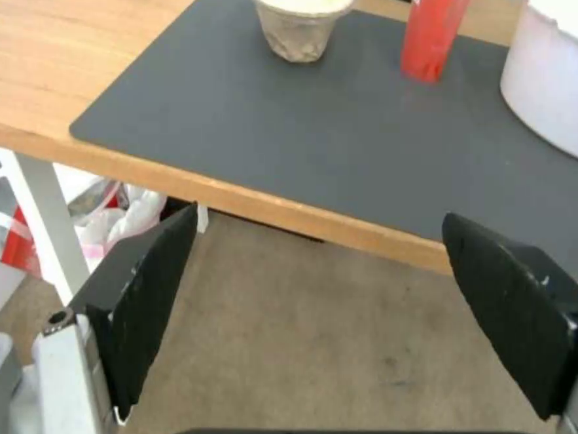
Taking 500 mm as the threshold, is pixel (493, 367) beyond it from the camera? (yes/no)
Yes.
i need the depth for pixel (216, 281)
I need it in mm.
1161
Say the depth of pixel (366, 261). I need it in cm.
126.7
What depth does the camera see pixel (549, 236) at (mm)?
273
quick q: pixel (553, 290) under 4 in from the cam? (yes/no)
Yes.
